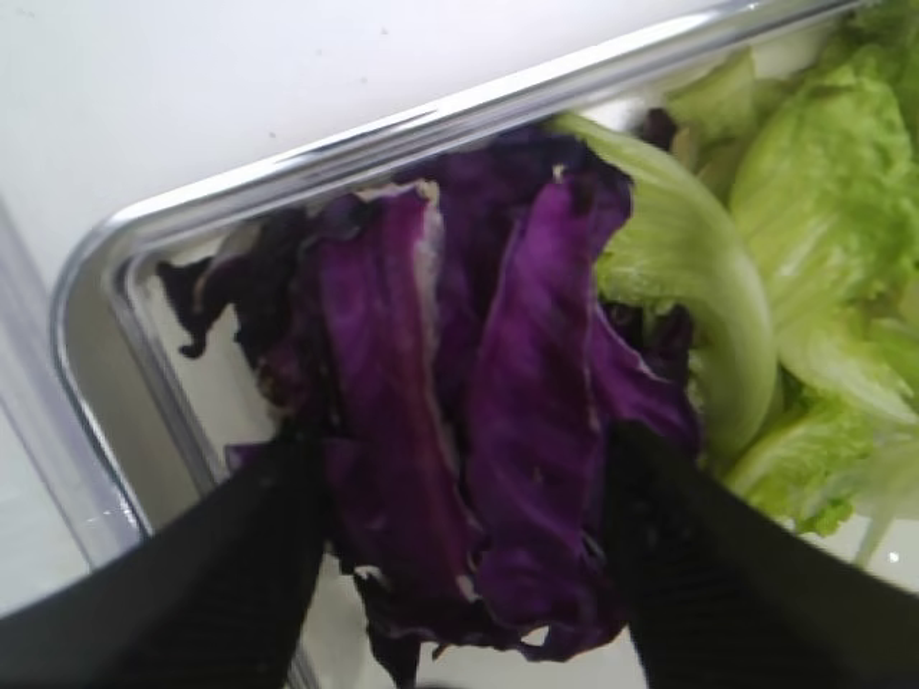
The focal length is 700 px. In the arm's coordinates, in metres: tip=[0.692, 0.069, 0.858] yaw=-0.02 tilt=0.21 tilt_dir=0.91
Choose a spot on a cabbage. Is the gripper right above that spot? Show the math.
Cabbage: at (473, 429)
Going straight down, the gripper lands at: (449, 420)
Error right in the picture ~ 0.005 m
Error up in the picture ~ -0.002 m
Picture right, in the arm's axes = (cos(yaw), sin(yaw)) = (cos(-0.02), sin(-0.02)) = (1.000, -0.020)
Picture up, in the arm's axes = (-sin(yaw), cos(yaw)) = (0.020, 1.000)
Move = error right * picture right + error up * picture up = 0.005 * (1.000, -0.020) + (-0.002) * (0.020, 1.000) = (0.005, -0.002) m
New position = tip + move = (0.692, 0.069) + (0.005, -0.002) = (0.697, 0.067) m
Length of the move = sqrt(0.005**2 + (-0.002)**2) = 0.005 m
Lined up (within 0.02 m)? 0.005 < 0.02, so yes
